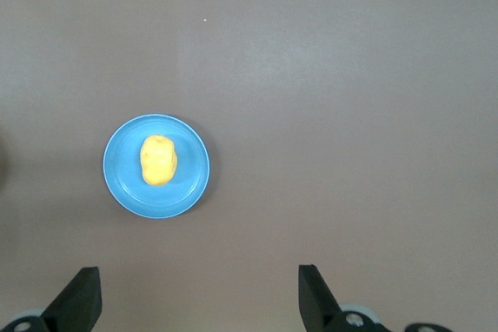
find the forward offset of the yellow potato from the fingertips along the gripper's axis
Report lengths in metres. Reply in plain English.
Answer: Something like 0.427 metres.
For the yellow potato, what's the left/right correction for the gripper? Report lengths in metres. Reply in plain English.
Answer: Maybe 0.094 metres to the left.
